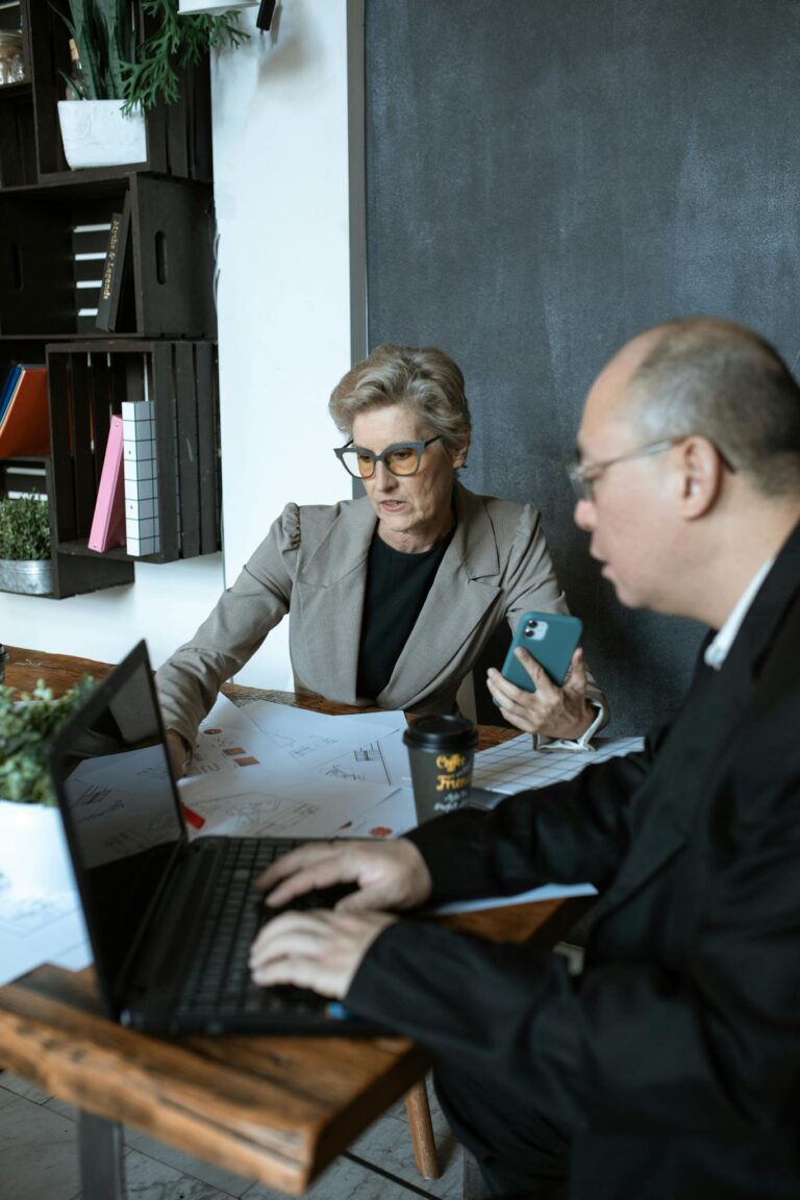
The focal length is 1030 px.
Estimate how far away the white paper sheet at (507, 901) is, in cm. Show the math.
Endpoints: (433, 910), (594, 887)
Physical size ≈ 18.3 cm
Apparent size = √((594 - 433)² + (910 - 887)²) = 163 px
Distance from the camera = focal length · physical size / apparent size = 1030 · 18.3 / 163 = 115.6 cm
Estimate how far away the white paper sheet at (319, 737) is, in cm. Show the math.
Endpoints: (239, 710), (400, 725)
Physical size ≈ 26.7 cm
Apparent size = √((400 - 239)² + (725 - 710)²) = 162 px
Distance from the camera = focal length · physical size / apparent size = 1030 · 26.7 / 162 = 169.8 cm
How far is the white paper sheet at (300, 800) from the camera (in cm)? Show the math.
Endpoints: (179, 789), (390, 795)
Physical size ≈ 28.1 cm
Apparent size = √((390 - 179)² + (795 - 789)²) = 211 px
Distance from the camera = focal length · physical size / apparent size = 1030 · 28.1 / 211 = 137.2 cm
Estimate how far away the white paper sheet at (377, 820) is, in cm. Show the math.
Endpoints: (340, 838), (409, 786)
Physical size ≈ 11.0 cm
Apparent size = √((409 - 340)² + (838 - 786)²) = 86 px
Distance from the camera = focal length · physical size / apparent size = 1030 · 11.0 / 86 = 131.7 cm
